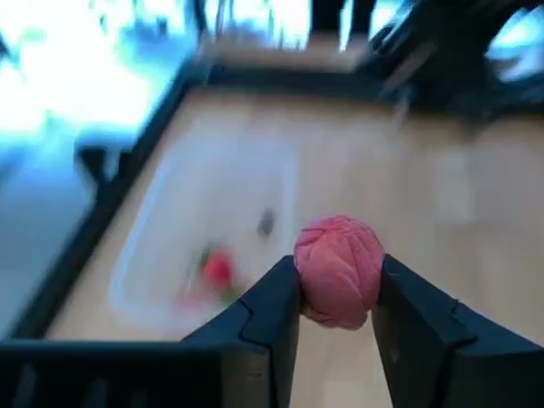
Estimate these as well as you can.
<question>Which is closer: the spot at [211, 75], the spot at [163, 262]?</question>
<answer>the spot at [163, 262]</answer>
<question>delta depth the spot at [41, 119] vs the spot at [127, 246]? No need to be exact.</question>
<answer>61 inches</answer>
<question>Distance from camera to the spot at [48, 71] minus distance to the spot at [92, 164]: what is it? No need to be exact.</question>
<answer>69 inches</answer>
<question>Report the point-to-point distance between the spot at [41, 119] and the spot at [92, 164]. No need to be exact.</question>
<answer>70 inches</answer>
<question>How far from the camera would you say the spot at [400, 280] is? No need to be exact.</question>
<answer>3 inches</answer>
